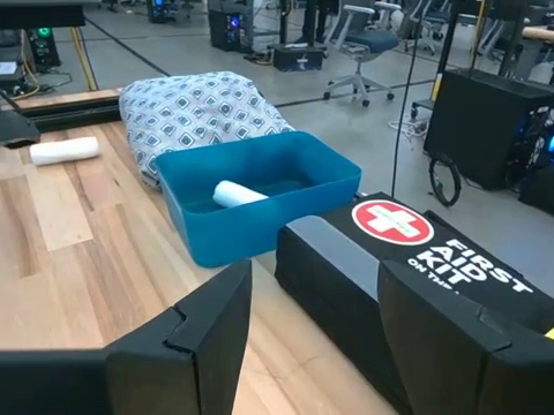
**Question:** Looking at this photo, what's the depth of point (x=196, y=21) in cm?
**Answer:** about 597 cm

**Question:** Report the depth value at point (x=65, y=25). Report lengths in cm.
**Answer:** about 92 cm

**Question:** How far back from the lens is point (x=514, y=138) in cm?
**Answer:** about 197 cm

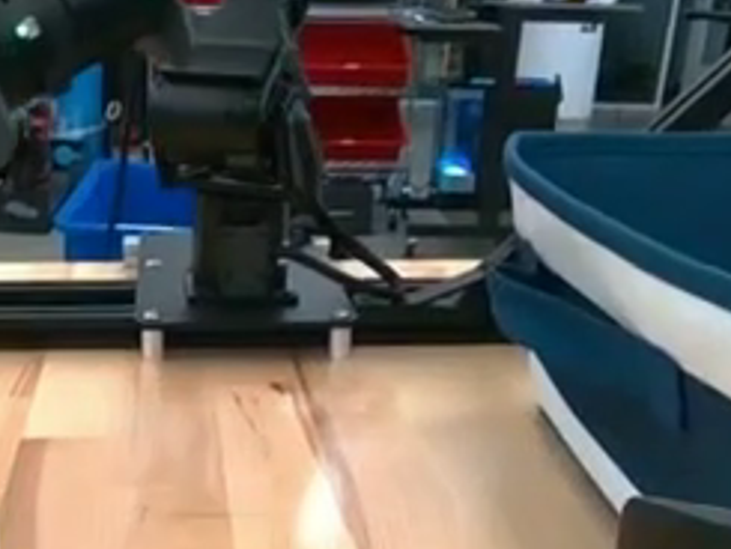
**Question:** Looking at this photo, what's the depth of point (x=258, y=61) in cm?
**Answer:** about 51 cm

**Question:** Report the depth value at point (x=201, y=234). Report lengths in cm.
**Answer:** about 55 cm

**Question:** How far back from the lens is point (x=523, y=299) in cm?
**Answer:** about 43 cm

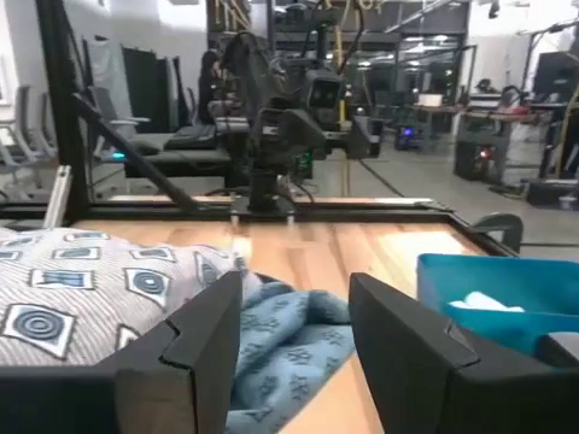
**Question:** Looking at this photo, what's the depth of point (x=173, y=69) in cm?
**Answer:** about 507 cm

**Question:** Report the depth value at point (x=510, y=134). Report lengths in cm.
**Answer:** about 460 cm

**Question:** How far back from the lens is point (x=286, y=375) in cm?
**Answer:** about 13 cm

